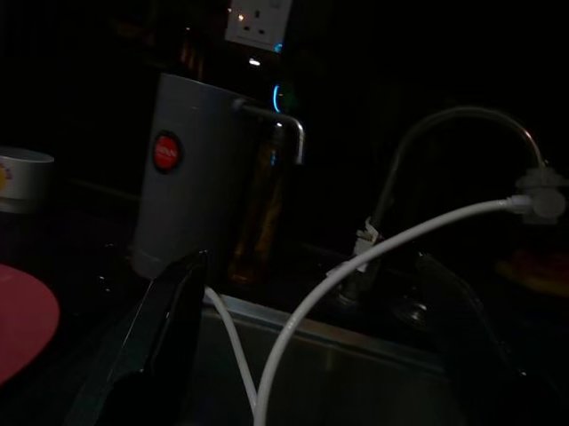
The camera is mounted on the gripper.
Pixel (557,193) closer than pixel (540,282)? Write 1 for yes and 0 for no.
1

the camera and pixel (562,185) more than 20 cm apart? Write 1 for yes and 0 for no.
1

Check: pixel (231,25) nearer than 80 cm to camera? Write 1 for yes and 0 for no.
1

